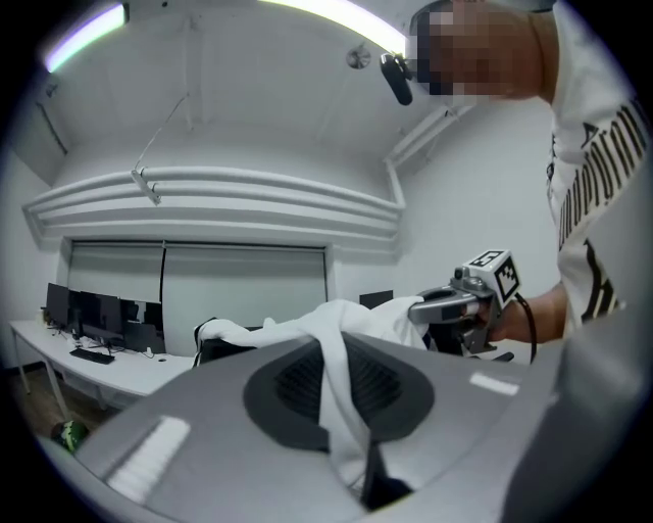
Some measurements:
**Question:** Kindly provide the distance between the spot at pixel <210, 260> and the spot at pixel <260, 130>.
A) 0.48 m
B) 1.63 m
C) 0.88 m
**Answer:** B) 1.63 m

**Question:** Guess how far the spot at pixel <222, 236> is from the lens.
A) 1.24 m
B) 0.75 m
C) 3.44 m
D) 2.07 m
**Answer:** A) 1.24 m

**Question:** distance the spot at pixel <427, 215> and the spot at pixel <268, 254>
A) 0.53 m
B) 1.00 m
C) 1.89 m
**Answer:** C) 1.89 m

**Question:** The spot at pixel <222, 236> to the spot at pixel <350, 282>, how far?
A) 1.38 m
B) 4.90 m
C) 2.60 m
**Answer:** A) 1.38 m

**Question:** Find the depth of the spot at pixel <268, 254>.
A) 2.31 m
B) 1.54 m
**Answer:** B) 1.54 m

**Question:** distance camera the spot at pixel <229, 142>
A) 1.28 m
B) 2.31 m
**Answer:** A) 1.28 m

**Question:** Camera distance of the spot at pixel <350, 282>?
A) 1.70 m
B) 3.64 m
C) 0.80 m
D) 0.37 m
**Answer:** A) 1.70 m

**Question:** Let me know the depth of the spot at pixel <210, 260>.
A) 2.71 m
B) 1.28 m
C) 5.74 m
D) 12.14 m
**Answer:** B) 1.28 m

